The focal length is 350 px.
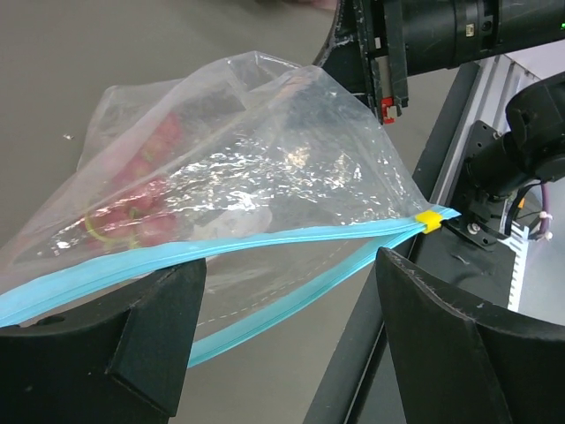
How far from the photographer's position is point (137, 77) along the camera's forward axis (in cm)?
35.1

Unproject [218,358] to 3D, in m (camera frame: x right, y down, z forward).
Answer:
(-0.053, 0.113, 0.267)

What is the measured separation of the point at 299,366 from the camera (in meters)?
0.286

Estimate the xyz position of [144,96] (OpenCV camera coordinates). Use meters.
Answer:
(-0.142, -0.115, 0.340)

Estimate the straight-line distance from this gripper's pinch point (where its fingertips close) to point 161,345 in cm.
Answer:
6.5

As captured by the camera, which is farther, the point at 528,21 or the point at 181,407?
the point at 181,407

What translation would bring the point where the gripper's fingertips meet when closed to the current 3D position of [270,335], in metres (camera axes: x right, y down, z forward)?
(-0.015, 0.084, 0.139)

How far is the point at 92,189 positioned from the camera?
0.264 metres

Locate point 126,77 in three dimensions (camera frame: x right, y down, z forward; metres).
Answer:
(-0.163, -0.137, 0.347)

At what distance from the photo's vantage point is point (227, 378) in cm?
26.5

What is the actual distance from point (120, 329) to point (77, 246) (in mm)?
194

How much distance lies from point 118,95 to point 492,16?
31.7cm

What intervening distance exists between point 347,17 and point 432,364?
21.4cm

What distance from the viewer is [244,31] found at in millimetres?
427

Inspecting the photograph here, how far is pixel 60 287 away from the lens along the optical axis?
11.6 centimetres

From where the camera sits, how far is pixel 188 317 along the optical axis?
0.125m

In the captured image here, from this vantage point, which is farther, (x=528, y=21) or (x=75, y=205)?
(x=75, y=205)

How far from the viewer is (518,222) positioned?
1.423 ft

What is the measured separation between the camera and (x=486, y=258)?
0.387 meters

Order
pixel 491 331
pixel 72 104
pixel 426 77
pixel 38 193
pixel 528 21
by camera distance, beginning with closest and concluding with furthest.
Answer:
pixel 491 331
pixel 528 21
pixel 38 193
pixel 72 104
pixel 426 77

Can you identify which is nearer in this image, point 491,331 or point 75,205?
point 491,331

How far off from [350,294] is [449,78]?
395 millimetres

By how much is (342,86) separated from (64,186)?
236mm

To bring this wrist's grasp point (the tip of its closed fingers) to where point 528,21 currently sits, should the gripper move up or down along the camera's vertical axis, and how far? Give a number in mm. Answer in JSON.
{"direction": "up", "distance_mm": 135}

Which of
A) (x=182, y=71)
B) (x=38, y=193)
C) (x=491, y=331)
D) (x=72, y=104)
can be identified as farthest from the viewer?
(x=182, y=71)

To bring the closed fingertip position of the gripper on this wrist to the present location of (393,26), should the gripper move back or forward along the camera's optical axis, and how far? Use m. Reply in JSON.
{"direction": "forward", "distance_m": 0.059}

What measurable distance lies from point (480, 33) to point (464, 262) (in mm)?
244
